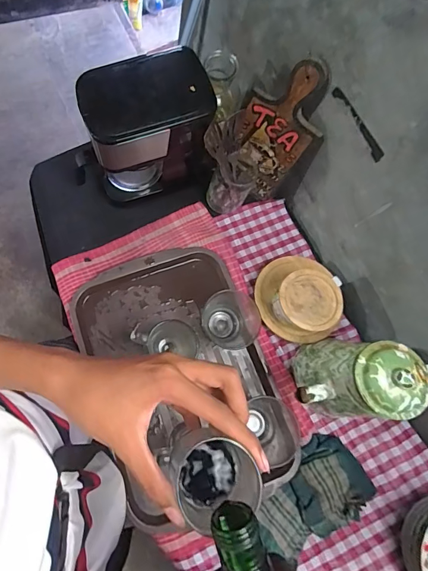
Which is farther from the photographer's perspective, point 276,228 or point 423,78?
point 276,228

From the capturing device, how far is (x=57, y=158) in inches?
29.16

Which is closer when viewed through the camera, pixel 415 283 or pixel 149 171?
pixel 415 283

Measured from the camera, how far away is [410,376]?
0.56 metres

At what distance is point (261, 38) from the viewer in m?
0.68

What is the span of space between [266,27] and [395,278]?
0.48 metres

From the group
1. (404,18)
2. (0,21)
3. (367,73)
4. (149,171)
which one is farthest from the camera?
(0,21)

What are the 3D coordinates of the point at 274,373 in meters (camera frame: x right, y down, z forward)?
(0.094, 0.145, 0.744)

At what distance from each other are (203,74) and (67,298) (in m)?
0.46

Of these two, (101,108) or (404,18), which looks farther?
(101,108)

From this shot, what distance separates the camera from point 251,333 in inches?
25.33

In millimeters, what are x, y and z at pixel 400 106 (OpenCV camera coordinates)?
(225, -230, 505)

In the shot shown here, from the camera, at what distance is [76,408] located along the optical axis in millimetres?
280

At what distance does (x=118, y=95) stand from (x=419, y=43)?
380 mm

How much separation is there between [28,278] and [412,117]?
4.254ft

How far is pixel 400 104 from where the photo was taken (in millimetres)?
504

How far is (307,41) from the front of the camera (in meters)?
0.59

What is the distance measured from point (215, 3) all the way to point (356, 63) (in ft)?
1.42

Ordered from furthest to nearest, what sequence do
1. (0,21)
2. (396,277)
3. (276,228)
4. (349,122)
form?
(0,21)
(276,228)
(396,277)
(349,122)

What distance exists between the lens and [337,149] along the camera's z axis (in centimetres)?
64.0

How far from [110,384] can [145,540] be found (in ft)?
3.97

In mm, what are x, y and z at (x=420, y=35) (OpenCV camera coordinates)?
(222, -281, 441)

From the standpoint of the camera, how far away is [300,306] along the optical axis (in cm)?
66.8
